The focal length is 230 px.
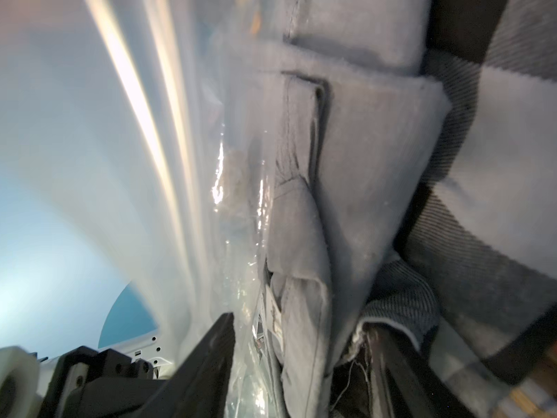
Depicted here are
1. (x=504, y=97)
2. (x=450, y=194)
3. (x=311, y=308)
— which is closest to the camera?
(x=504, y=97)

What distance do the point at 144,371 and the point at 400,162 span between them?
0.191m

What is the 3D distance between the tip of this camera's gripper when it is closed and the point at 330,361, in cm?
2.1

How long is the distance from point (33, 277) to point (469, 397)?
940mm

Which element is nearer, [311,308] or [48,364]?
[311,308]

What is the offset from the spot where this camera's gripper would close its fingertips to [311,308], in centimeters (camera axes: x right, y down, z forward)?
(0.6, -0.9, 0.3)

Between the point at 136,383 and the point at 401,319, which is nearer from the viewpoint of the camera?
the point at 401,319

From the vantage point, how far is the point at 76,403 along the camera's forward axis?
0.140 metres

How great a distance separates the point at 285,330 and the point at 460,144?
0.104m

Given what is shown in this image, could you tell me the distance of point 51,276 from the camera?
2.282ft

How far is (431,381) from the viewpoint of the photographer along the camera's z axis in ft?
0.199

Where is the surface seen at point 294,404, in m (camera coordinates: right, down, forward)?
(0.009, 0.092, 0.122)

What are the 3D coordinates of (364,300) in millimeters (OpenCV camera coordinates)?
(35, 34, 93)

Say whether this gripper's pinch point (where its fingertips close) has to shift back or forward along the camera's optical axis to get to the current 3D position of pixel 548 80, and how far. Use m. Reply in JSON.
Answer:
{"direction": "back", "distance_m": 0.049}

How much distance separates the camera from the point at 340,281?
3.76 inches

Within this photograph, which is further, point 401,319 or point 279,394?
point 279,394

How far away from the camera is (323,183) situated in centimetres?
9.8

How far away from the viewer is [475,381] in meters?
0.081

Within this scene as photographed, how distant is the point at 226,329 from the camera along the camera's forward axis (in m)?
0.094

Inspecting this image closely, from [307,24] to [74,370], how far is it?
21.6 cm

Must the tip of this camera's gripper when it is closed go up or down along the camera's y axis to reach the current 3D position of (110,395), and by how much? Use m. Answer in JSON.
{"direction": "down", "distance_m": 0.051}

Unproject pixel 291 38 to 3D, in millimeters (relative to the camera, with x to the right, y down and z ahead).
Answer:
(7, -75, 107)

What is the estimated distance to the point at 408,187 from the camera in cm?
7.6

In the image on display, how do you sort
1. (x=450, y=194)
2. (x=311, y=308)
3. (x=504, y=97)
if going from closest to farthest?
1. (x=504, y=97)
2. (x=450, y=194)
3. (x=311, y=308)

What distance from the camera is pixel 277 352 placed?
0.140 m

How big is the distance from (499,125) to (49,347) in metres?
1.030

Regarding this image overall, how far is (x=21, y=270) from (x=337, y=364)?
2.936 ft
